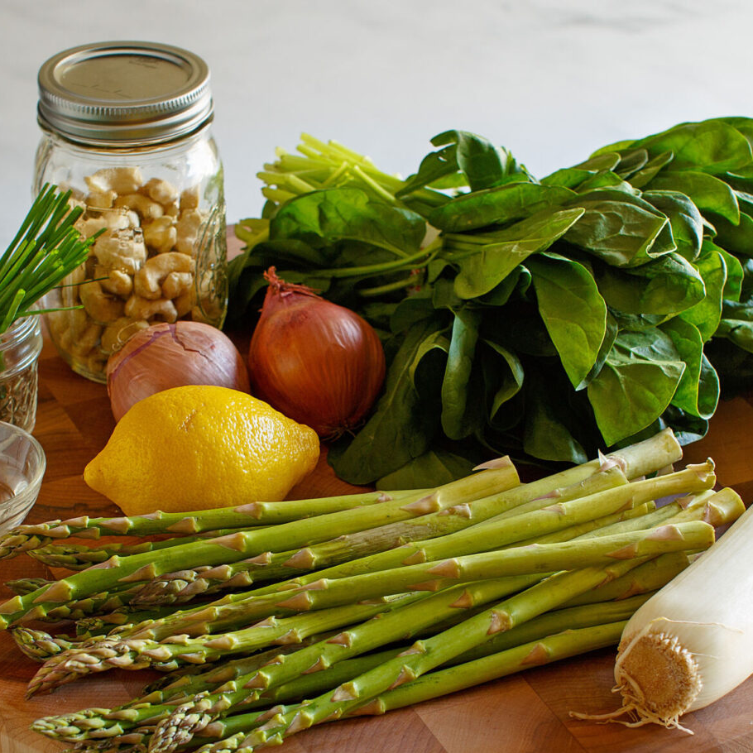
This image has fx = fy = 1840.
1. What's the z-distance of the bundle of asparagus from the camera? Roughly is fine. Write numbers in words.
fifty-six centimetres
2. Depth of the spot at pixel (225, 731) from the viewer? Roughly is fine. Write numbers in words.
fifty-three centimetres
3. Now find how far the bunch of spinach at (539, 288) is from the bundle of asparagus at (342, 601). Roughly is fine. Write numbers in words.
fourteen centimetres
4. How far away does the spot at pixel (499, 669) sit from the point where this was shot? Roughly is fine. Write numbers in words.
fifty-seven centimetres
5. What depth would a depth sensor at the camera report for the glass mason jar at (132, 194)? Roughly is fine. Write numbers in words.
sixty-eight centimetres
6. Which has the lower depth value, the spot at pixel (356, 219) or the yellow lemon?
the yellow lemon
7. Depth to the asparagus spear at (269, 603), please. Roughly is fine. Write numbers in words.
fifty-six centimetres
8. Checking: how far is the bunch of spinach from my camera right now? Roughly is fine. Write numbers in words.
sixty-three centimetres
